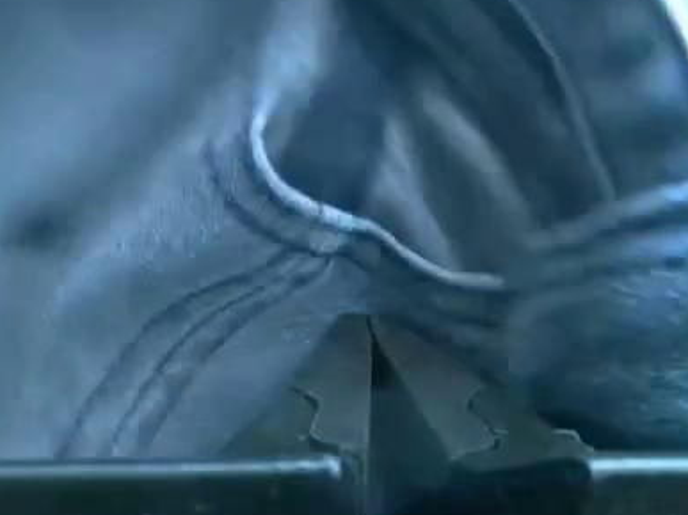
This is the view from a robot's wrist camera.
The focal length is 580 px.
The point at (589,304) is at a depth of 0.092 meters.
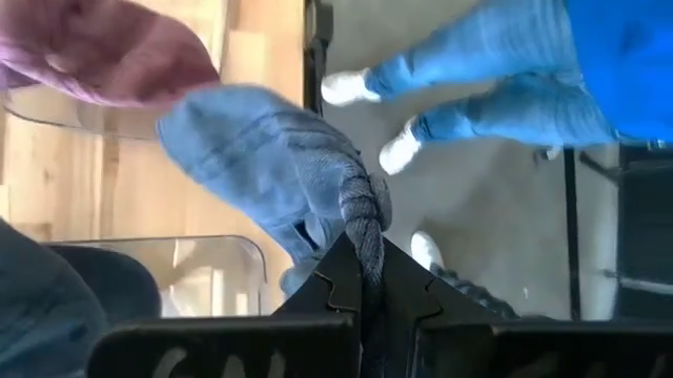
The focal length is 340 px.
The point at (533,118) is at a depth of 0.798 meters.
